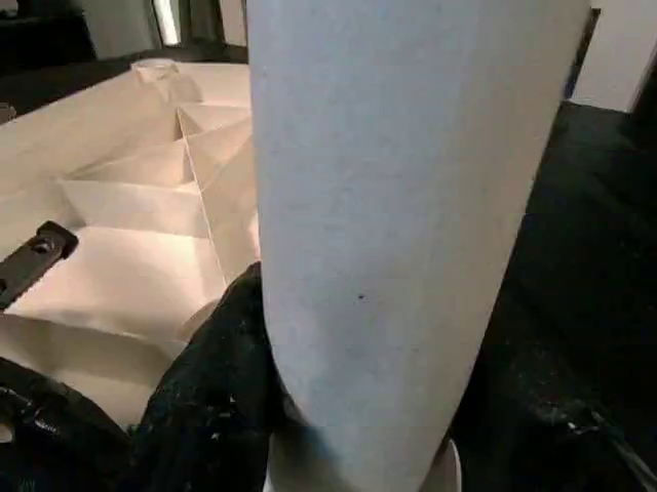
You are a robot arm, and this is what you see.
How far away does the leg at 400,206 sit from the point where this was shot? [metres]
=> About 0.048 meters.
How far away does the spot at 166,89 sit from the point where this was shot? [metres]
=> About 0.436 meters.
Say the depth of the spot at 398,117. [metres]
=> About 0.043 meters.
Please determine how far apart the leg at 400,206 and the spot at 77,126 are. [metres]
=> About 0.391 meters.
What is the true 3D distance from the spot at 238,322 to the spot at 398,117? [metres]
=> About 0.049 meters.
